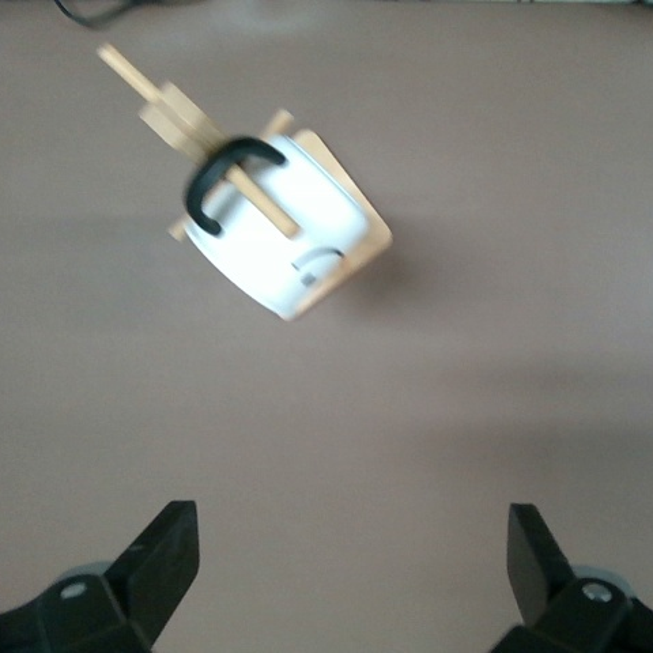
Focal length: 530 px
Is it an upward or downward move in the gripper's image to point at the white cup? Answer: Up.
Which way must you shift to be aligned with the white cup: left or right? Answer: Left.
How far off is the white cup from whoever took this picture? A rough figure will do. Answer: 33 centimeters.
